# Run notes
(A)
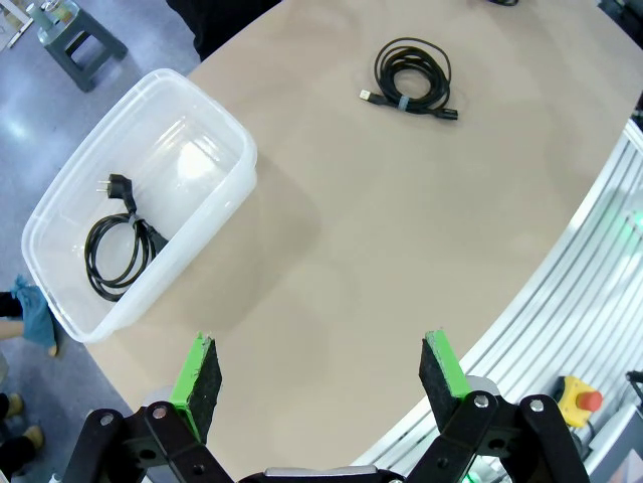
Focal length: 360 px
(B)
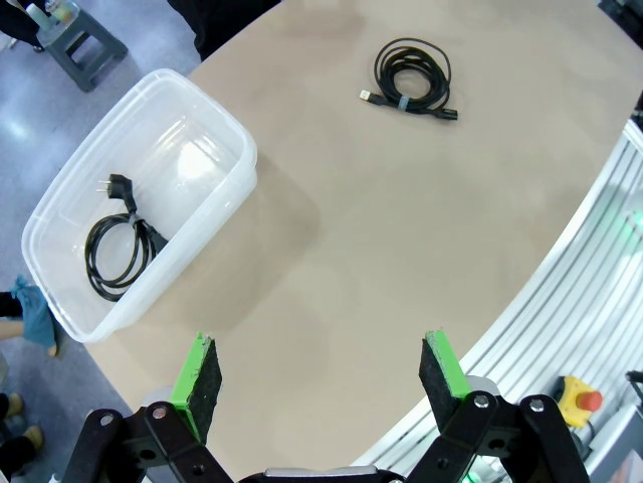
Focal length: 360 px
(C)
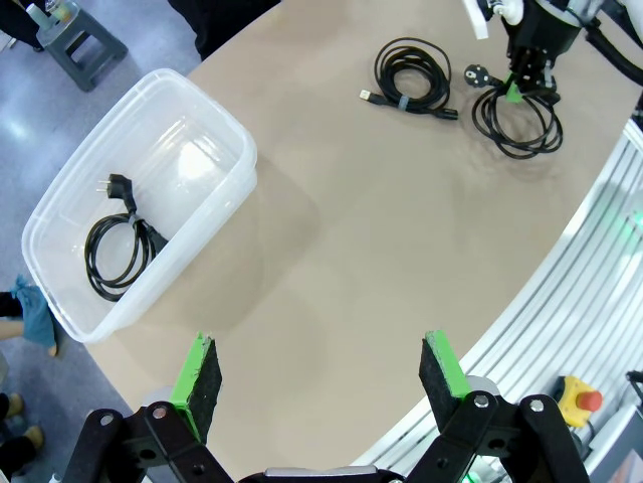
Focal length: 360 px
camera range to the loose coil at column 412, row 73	50.3cm.
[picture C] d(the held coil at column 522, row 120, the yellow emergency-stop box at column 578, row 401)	48.9cm.
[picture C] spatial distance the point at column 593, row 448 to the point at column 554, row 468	73.6cm.
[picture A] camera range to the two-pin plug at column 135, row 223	45.3cm.
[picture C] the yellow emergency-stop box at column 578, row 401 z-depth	48.8cm.
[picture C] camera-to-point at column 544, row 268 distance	58.8cm.
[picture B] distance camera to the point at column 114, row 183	45.3cm.
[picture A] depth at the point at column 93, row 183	45.0cm.
